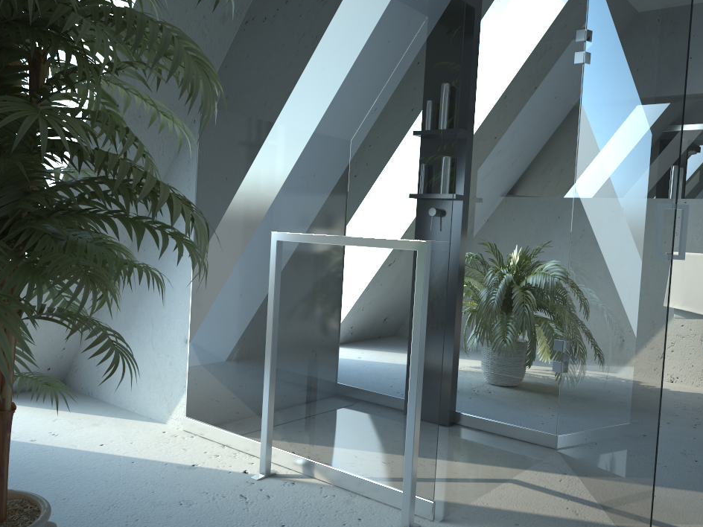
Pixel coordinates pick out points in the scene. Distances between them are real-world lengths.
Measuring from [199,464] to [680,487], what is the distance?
69.9 inches

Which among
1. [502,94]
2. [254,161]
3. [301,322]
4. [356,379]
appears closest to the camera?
[356,379]

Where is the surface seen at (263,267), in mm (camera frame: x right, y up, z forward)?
(-334, -15, 2498)

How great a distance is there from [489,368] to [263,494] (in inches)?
50.5

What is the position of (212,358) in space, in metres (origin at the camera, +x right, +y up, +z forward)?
(-0.56, -0.39, 2.68)

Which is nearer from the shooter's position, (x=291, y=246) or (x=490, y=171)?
(x=291, y=246)

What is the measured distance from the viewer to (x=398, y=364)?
2.12 metres

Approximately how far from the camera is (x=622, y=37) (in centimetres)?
228

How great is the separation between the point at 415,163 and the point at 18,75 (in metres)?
1.16

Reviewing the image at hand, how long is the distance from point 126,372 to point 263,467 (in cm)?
106

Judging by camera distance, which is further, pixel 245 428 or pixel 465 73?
pixel 465 73

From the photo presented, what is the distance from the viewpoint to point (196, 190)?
2.74 meters

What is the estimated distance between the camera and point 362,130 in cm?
221

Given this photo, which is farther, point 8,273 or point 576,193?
point 576,193

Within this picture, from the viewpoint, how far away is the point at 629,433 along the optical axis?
2003mm

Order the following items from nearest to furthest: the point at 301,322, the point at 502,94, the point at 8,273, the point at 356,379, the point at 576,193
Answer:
the point at 8,273 → the point at 356,379 → the point at 301,322 → the point at 576,193 → the point at 502,94

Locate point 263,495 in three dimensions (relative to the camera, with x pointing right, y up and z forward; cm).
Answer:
(-29, -76, 216)

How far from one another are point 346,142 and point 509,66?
3.67 ft

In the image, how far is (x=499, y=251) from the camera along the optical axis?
2987 mm

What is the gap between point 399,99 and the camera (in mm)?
2112

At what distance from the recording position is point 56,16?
1.03m

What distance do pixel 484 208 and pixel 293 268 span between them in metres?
1.07

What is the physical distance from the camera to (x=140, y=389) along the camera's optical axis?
9.80 feet
